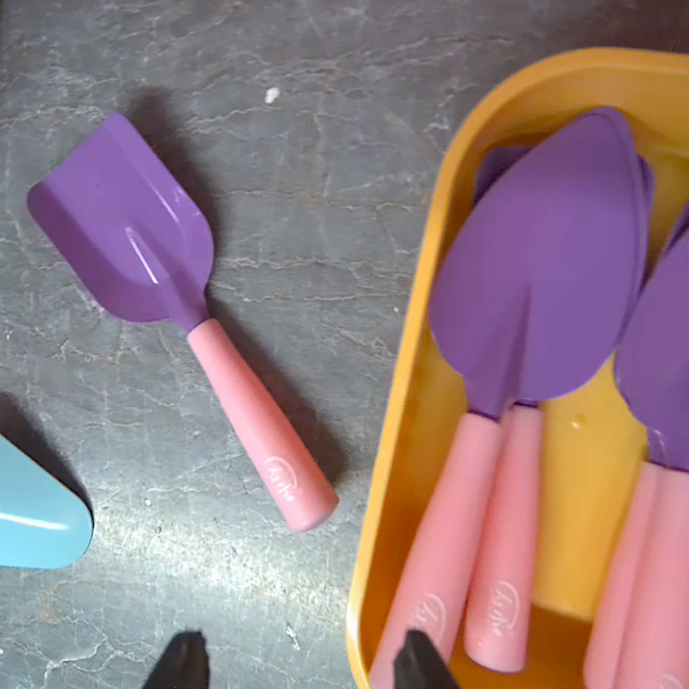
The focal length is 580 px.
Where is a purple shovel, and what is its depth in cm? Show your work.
Position in the image: (113, 212)
Edge pixels: (69, 155), (332, 489)
Size in pixels = √((332 - 69)² + (489 - 155)²) = 425 px
Actual size ≈ 19.6 cm
Depth = focal length × actual size / size in pixels = 580 × 19.6 / 425 = 26.7 cm
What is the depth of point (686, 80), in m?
0.186
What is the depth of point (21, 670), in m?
0.325
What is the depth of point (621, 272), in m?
0.221
